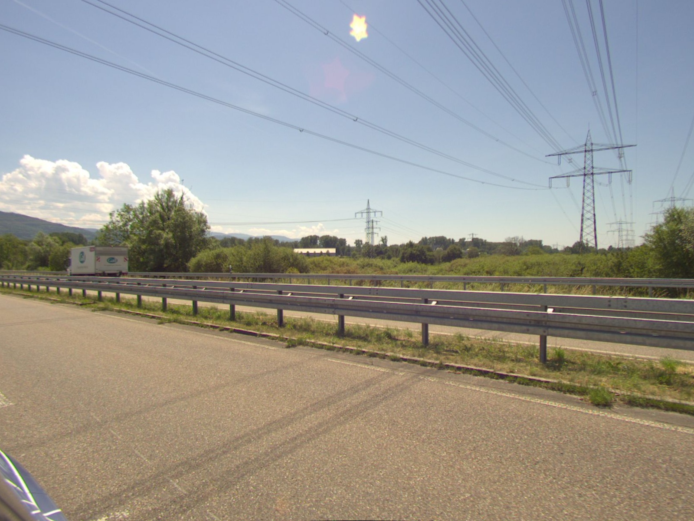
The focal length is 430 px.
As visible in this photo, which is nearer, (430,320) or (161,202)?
(430,320)

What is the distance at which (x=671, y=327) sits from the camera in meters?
4.70

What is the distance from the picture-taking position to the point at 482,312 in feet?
20.5

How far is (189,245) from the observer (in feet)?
218

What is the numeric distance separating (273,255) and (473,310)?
4488cm

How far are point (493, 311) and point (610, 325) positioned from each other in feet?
4.80

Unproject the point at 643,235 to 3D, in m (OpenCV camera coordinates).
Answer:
(21.52, -1.73, 30.82)

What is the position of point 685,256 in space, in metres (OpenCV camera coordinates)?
(23.11, -0.25, 28.83)

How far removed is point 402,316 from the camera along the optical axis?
7.24 meters

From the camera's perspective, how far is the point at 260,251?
1973 inches

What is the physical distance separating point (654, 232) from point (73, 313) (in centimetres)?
3545

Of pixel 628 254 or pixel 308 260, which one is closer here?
pixel 628 254

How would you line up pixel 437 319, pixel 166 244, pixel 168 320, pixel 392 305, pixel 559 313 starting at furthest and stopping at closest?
pixel 166 244 → pixel 168 320 → pixel 392 305 → pixel 437 319 → pixel 559 313

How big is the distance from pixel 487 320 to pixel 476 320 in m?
0.16

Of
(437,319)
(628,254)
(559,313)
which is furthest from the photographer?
(628,254)

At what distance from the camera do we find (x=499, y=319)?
6089 millimetres

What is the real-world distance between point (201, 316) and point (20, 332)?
13.2 ft

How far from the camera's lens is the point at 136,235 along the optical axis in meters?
76.3

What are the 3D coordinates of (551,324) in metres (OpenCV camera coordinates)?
(2.72, 0.83, 5.68)

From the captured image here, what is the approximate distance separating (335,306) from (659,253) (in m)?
32.2

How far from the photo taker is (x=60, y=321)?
39.7ft

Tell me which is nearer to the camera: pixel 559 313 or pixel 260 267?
pixel 559 313

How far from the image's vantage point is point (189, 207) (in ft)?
235
